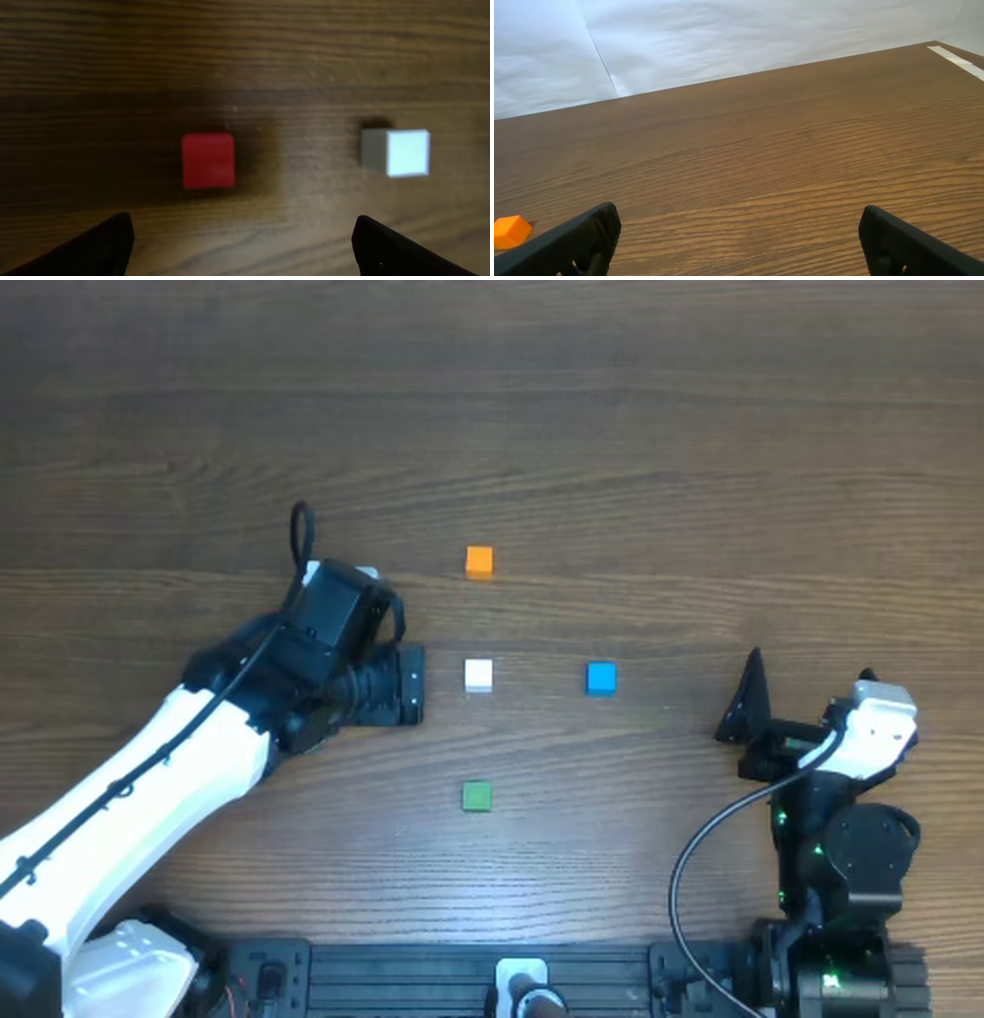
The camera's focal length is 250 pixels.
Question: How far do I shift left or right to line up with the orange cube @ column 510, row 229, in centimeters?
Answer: Roughly 27 cm to the left.

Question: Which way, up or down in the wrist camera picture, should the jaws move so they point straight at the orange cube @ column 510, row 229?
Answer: Down, in its own frame.

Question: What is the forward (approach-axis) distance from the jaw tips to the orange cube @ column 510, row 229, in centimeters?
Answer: Close to 13 cm.

